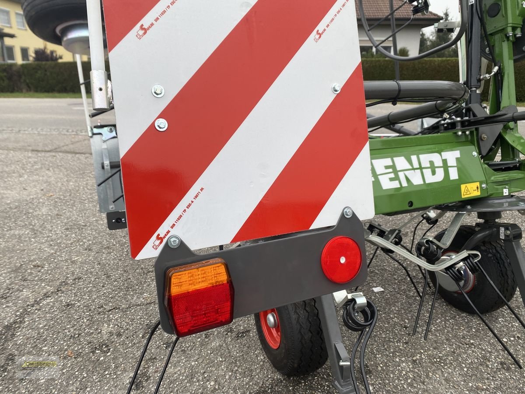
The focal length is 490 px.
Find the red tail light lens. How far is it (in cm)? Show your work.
Location: (199, 297)
Edge pixels: (182, 336), (215, 259)
Apparent size = sqrt((215 - 182)**2 + (336 - 259)**2) = 84 px
Real size ~ 13.5 cm
Depth = focal length * real size / apparent size = 490 * 13.5 / 84 = 78.8 cm
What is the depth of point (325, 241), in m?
0.834
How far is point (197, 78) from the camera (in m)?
0.766
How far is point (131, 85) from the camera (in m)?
0.736
